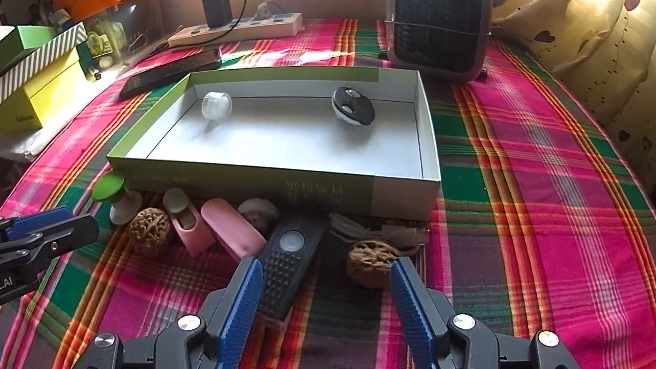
vertically in the picture, does the black remote go down or up to reach the black-and-white disc?
Up
quick one: does the black-and-white disc move right or left to get to the white cap near x=216, y=104?
Left
in the photo, does the white cap near x=216, y=104 have to go down or up to get to the black remote?
Down
Is the black-and-white disc too big across to fit between gripper fingers set to 9 cm? Yes or no?
No
Looking at the black remote, would the white cap near x=216, y=104 have to come closer to the camera or go farther from it to end up there?
Closer
The black remote is fixed. To meet it, should the black-and-white disc go farther from the camera or closer to the camera? Reply with one of those two words.
Closer
